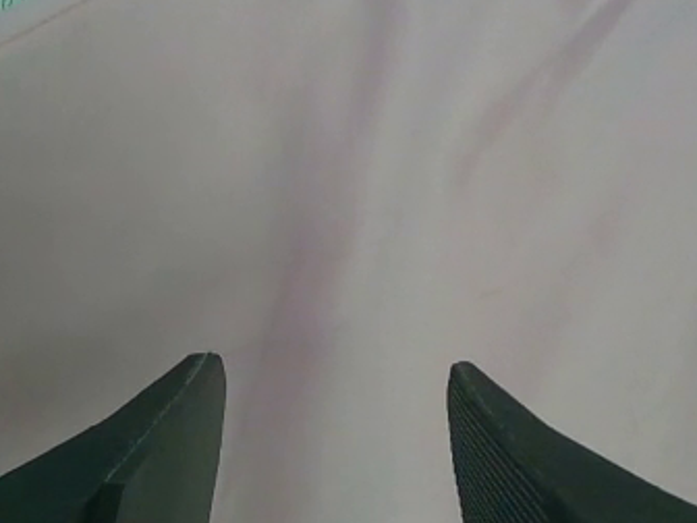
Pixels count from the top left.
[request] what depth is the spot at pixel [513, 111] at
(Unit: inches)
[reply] ~8.4 inches
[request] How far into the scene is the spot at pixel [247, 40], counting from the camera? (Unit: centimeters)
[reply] ~19.8 centimeters
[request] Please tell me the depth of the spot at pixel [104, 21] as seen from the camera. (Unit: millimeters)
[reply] ~191 millimeters
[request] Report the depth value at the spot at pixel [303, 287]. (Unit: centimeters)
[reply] ~21.2 centimeters
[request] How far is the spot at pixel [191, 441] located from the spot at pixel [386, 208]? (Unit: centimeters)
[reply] ~10.6 centimeters
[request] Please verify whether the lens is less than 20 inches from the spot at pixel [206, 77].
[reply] yes
